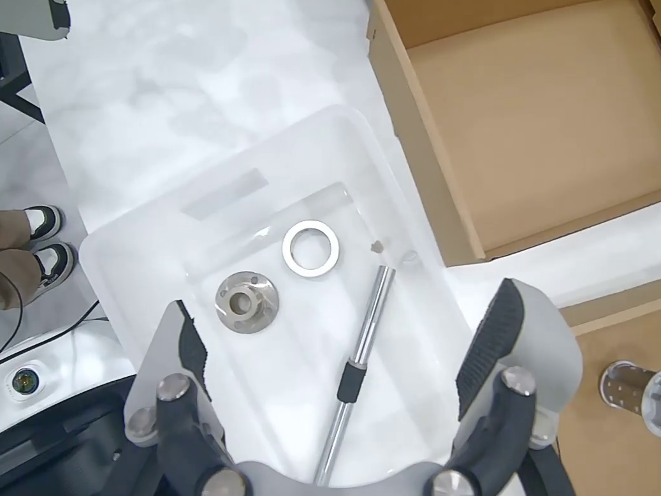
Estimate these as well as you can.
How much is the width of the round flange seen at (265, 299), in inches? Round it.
Approximately 2 inches
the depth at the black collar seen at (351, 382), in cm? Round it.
Approximately 26 centimeters
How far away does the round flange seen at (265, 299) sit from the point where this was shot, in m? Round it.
Approximately 0.27 meters
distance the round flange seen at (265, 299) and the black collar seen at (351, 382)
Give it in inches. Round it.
Approximately 4 inches
